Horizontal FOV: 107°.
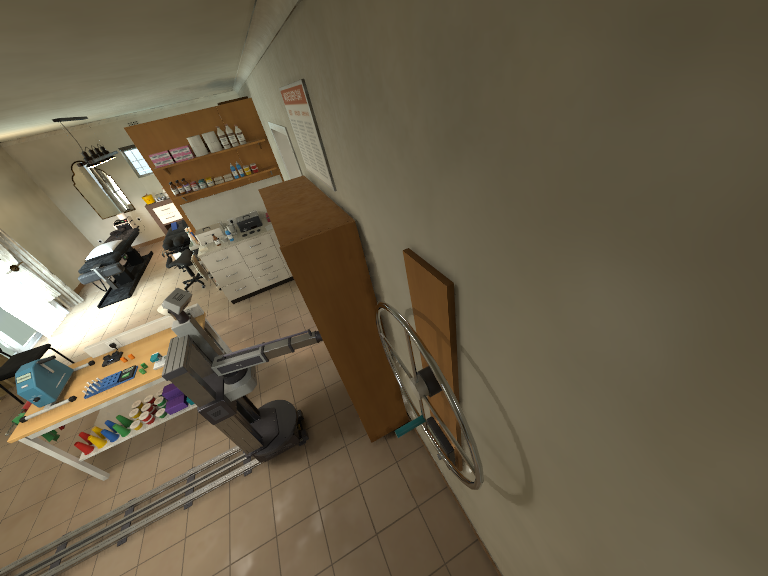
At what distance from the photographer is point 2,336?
393.6 cm

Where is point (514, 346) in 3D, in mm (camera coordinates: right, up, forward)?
(255, -114, 550)

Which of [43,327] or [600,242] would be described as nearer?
[600,242]

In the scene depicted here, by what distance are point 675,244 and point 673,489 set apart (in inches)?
13.03

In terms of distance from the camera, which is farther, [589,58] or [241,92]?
[241,92]

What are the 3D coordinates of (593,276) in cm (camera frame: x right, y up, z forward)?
(25.4, 1.4, 34.2)

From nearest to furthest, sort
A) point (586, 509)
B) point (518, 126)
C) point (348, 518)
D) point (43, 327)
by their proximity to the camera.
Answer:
point (518, 126) < point (586, 509) < point (348, 518) < point (43, 327)

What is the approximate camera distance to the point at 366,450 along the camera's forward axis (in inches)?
86.26

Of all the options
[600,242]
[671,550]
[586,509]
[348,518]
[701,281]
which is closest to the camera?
[701,281]

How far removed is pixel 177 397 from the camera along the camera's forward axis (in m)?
2.449

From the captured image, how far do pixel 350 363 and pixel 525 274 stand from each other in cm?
138.3

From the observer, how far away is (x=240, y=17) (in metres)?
1.161

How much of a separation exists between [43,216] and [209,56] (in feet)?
21.620

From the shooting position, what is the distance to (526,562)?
103.3cm

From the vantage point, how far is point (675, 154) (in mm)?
232

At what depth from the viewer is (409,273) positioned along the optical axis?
85.3 cm

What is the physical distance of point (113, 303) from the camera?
4874 millimetres

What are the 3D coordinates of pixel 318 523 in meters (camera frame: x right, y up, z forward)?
(-0.437, -1.571, 1.883)

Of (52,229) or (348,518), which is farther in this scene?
(52,229)

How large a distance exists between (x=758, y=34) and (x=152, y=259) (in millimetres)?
7995

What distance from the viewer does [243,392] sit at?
1820 millimetres

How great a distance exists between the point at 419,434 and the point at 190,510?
178.6 centimetres

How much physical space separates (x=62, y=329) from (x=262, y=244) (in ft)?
12.349
